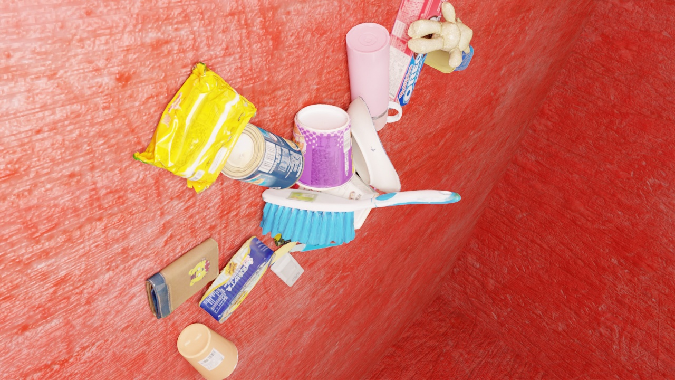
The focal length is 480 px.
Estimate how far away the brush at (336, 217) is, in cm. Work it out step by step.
Edges: (262, 197), (460, 200)
Actual span across the line of sight ≈ 31.0 cm
Span in the image = √((460 − 262)² + (200 − 197)²) = 198 px
Depth = focal length × actual span ÷ span in the image = 480 × 31.0 ÷ 198 = 75.2 cm
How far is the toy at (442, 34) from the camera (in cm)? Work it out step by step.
Edges: (419, 19), (457, 67)
Actual span across the line of sight ≈ 9.9 cm
Span in the image = √((457 − 419)² + (67 − 19)²) = 61 px
Depth = focal length × actual span ÷ span in the image = 480 × 9.9 ÷ 61 = 77.9 cm
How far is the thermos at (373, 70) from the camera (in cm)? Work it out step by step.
Edges: (362, 23), (380, 130)
Actual span across the line of sight ≈ 17.7 cm
Span in the image = √((380 − 362)² + (130 − 23)²) = 109 px
Depth = focal length × actual span ÷ span in the image = 480 × 17.7 ÷ 109 = 77.9 cm
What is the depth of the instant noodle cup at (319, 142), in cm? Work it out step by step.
Edges: (323, 104), (323, 189)
Actual span across the line of sight ≈ 13.2 cm
Span in the image = 189 − 104 = 85 px
Depth = focal length × actual span ÷ span in the image = 480 × 13.2 ÷ 85 = 74.5 cm
